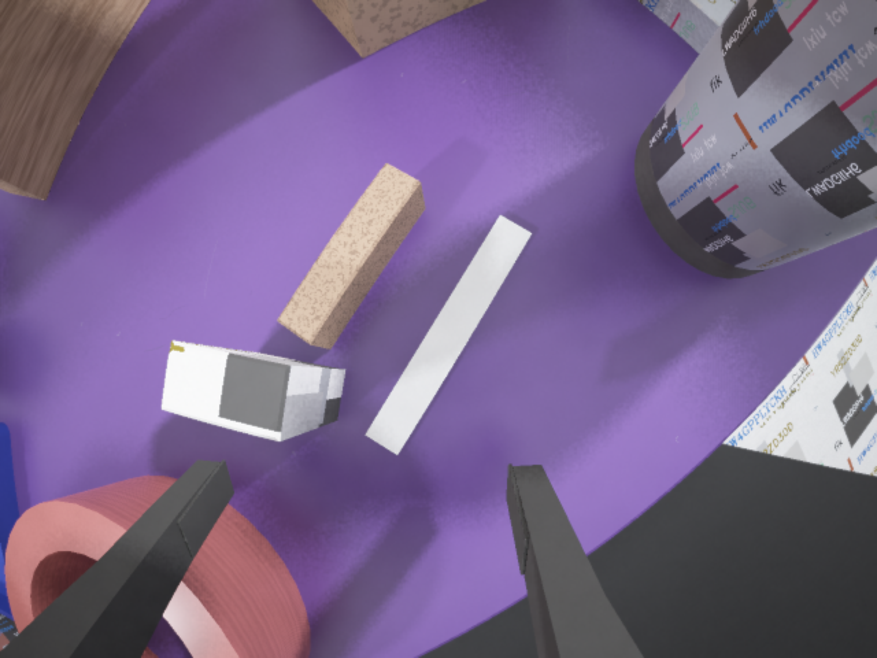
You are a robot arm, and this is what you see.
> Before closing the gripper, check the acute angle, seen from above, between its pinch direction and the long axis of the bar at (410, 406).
57 deg
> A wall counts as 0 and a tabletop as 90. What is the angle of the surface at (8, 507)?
0 deg
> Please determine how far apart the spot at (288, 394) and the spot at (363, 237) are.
5.0 cm
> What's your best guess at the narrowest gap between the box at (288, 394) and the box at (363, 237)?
0.5 cm
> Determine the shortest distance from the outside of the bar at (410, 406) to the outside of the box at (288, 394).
1.0 cm
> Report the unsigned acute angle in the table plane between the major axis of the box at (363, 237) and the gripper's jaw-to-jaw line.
56 deg
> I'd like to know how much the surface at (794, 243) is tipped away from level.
90 deg
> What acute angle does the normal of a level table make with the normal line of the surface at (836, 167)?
90 deg
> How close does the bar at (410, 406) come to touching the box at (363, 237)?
2.2 cm
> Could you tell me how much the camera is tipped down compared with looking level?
84 deg
